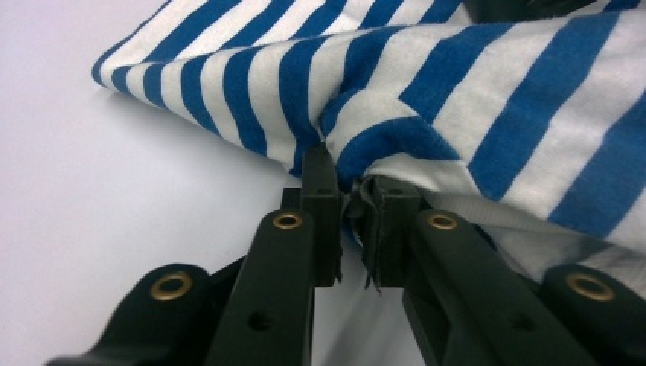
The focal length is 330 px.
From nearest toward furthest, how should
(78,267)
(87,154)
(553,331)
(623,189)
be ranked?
(553,331) → (623,189) → (78,267) → (87,154)

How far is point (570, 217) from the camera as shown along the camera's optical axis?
0.240 feet

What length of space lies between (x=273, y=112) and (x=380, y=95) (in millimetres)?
33

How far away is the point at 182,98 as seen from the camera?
4.25 inches

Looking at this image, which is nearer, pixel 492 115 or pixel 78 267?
pixel 492 115

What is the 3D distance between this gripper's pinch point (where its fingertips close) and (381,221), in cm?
3.3

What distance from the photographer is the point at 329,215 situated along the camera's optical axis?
79 mm

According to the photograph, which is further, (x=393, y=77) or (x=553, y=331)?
(x=393, y=77)

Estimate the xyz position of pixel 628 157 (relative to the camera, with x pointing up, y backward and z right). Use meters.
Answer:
(0.005, -0.069, 0.065)

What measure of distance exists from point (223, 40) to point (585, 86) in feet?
0.41

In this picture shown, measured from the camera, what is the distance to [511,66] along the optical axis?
0.08 meters

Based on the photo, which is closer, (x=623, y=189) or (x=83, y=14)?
(x=623, y=189)

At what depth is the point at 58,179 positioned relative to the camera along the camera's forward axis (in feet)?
0.40

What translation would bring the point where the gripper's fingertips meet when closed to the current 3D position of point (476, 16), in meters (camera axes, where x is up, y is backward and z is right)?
(0.062, -0.006, 0.045)

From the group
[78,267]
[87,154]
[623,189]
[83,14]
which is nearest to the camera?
[623,189]

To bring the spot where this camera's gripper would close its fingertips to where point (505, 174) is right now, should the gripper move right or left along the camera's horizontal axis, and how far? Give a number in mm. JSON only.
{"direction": "right", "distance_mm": 33}

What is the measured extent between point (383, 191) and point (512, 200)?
30 mm

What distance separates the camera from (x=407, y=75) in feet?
0.28

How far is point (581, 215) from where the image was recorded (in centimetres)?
7.2

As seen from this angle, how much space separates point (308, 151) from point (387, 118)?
27 millimetres

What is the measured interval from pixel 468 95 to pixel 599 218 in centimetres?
3.9

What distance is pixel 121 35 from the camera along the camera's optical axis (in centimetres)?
16.0

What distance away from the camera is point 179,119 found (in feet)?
0.44

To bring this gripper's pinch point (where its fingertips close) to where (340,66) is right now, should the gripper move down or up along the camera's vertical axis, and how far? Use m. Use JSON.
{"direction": "up", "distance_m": 0.034}

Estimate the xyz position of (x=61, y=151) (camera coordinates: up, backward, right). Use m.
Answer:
(0.012, -0.129, -0.103)

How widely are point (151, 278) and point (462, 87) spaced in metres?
0.08

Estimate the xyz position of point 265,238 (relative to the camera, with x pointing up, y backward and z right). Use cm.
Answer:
(-1.1, -6.8, -1.2)
